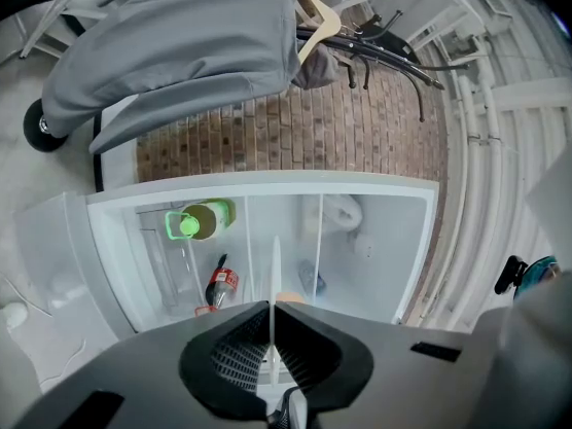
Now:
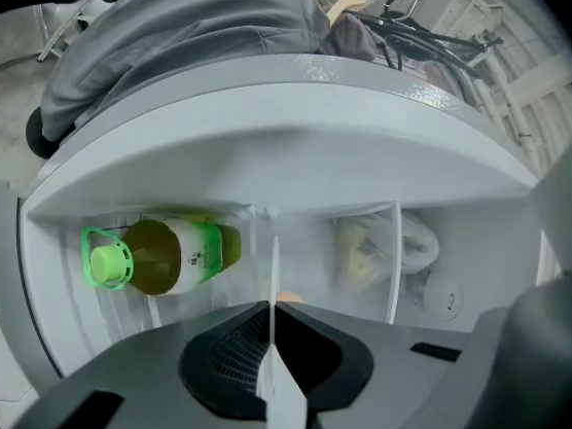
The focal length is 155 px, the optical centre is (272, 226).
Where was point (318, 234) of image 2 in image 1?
[288, 201]
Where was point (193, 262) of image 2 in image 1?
[221, 222]
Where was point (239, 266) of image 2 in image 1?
[236, 223]
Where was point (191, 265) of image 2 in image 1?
[220, 224]
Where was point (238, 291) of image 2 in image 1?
[232, 240]
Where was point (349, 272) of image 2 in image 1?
[305, 228]
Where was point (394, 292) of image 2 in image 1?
[319, 238]
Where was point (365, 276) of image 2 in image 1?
[316, 231]
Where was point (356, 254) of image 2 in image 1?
[310, 217]
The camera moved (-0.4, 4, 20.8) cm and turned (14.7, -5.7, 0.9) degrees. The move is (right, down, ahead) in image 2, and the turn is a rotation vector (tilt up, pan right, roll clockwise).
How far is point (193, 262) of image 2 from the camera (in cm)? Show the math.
In image 1: (221, 222)
Lens distortion: small
Corrected for the turn = (221, 222) rotated by (-14.7, 5.7, -0.9) degrees = (237, 263)
Shift in x = 237 - 193 = 44 px
Pixels from centre = 237 - 272 = -35 px
Depth = (focal length * move right - pixels from centre * move ahead) / shift = (155 * (-0.4) - (-35) * 20.8) / 44 = (-62 - (-728)) / 44 = 666 / 44 = 15.1 cm
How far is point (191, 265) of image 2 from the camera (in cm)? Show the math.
In image 1: (220, 224)
Lens distortion: too large to triangulate
Depth ~ 15.7 cm
